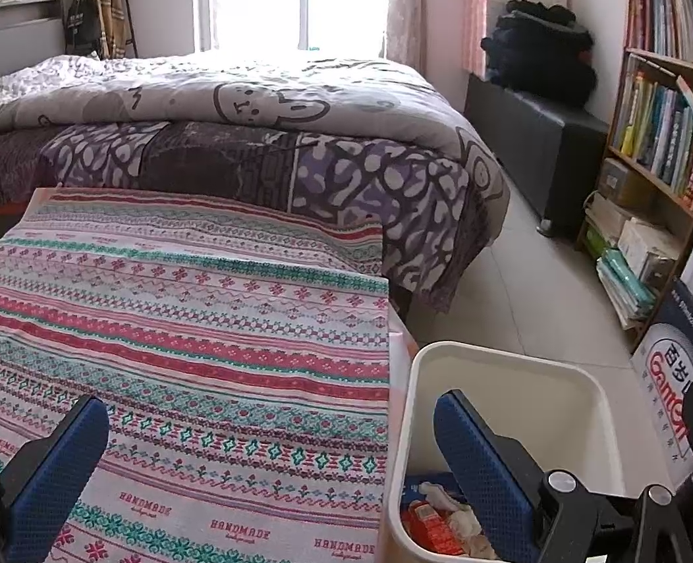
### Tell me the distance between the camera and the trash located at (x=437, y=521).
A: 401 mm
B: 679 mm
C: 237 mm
A

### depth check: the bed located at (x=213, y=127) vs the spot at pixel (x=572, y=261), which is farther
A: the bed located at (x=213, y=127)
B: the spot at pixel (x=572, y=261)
B

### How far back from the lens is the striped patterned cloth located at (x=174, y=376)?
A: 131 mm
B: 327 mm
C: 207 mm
B

